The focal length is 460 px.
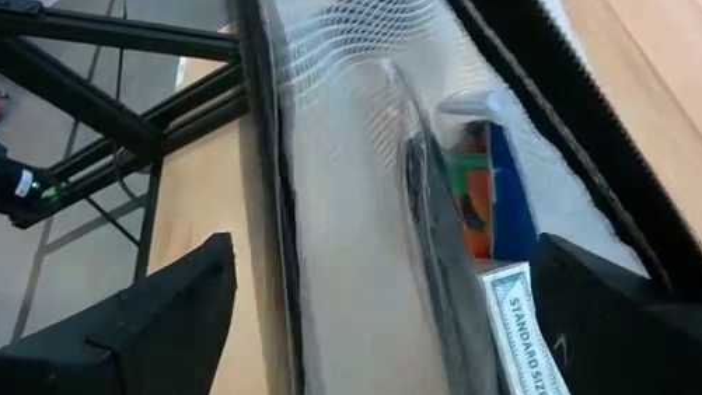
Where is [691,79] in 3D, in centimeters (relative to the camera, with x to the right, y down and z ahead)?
(21.7, -7.5, 28.6)

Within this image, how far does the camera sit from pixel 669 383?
6.6 centimetres

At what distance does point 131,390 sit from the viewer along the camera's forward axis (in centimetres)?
6.2

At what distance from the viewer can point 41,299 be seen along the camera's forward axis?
7.227 feet

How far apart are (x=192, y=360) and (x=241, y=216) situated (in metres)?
0.371

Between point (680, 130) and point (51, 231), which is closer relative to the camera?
point (680, 130)

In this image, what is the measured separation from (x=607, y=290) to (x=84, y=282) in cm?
240.8

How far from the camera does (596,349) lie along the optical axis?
0.081 m

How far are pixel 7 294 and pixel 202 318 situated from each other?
2948mm

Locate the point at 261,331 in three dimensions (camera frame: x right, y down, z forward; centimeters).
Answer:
(-7.2, 10.8, 37.1)

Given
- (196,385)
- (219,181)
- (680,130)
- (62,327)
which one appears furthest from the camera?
(219,181)

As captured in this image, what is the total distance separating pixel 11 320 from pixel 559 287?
2.836 metres

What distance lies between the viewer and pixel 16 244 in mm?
2597

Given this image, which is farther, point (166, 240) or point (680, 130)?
point (166, 240)

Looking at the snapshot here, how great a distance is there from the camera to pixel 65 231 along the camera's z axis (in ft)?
7.820

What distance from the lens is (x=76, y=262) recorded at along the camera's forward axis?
7.207 feet

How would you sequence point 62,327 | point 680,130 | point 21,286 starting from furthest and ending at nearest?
point 21,286
point 680,130
point 62,327

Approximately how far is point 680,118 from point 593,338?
266mm

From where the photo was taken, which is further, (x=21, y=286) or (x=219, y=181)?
(x=21, y=286)

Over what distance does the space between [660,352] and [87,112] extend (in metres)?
0.541

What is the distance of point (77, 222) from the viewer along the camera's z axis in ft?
7.757

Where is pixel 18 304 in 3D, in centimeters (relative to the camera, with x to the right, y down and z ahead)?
(-167.5, 54.0, 228.0)

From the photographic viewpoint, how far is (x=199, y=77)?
554 millimetres
